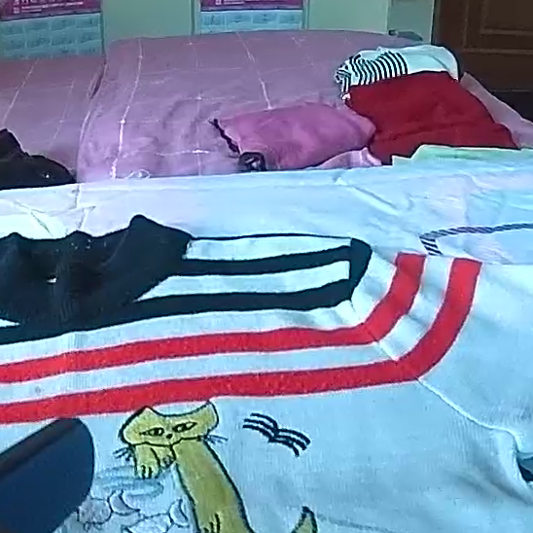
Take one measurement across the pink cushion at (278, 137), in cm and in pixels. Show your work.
Actual span ~ 25.8 cm
Edge pixels: (226, 141), (374, 130)
Span in pixels = sqrt((374 - 226)**2 + (141 - 130)**2) = 148 px
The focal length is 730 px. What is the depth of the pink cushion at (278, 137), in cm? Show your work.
Depth = focal length * actual span / span in pixels = 730 * 25.8 / 148 = 127.3 cm
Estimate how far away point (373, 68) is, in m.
1.541
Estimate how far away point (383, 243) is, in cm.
49.3
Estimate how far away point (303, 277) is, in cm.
43.9
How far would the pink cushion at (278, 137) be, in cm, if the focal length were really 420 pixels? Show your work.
Depth = focal length * actual span / span in pixels = 420 * 25.8 / 148 = 73.2 cm
